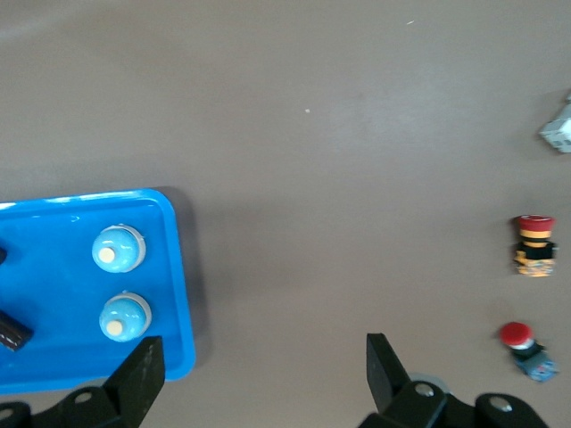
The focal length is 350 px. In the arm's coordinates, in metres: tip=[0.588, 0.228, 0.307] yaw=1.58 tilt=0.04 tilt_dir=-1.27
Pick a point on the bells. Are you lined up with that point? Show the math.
Bells: at (118, 251)
Spot straight below the gripper: (287, 230)
Gap right in the image ≈ -0.214 m
Gap up in the image ≈ -0.017 m
Image right, in the arm's axes = (cos(yaw), sin(yaw)) = (cos(1.58), sin(1.58)) = (-0.009, 1.000)
Image up, in the arm's axes = (-sin(yaw), cos(yaw)) = (-1.000, -0.009)
Move = gap right × image right + gap up × image up = -0.214 × (-0.009, 1.000) + (-0.017) × (-1.000, -0.009) = (0.019, -0.214) m
New position = tip + move = (0.588, 0.228) + (0.019, -0.214) = (0.607, 0.014) m
Length of the move = √(0.019² + (-0.214)²) = 0.215 m
Lined up (within 0.02 m)? 0.215 ≥ 0.02, so no
